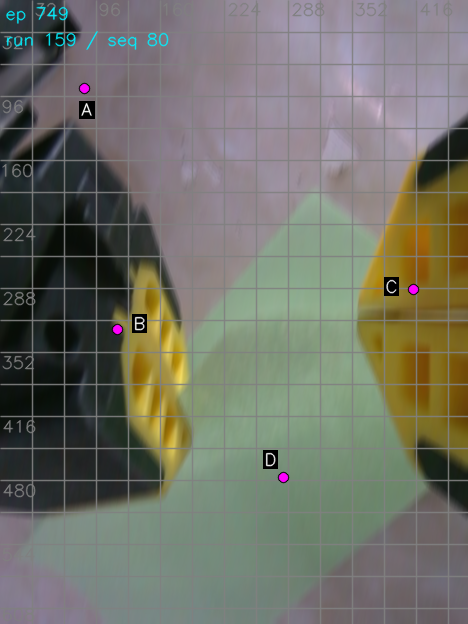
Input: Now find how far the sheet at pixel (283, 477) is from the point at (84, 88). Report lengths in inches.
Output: 7.1 inches
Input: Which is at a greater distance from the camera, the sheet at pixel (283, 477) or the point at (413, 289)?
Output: the sheet at pixel (283, 477)
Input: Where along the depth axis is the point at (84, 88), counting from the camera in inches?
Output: 6.4 inches
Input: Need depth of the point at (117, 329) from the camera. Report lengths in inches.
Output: 2.6 inches
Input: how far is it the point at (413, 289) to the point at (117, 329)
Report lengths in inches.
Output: 2.0 inches
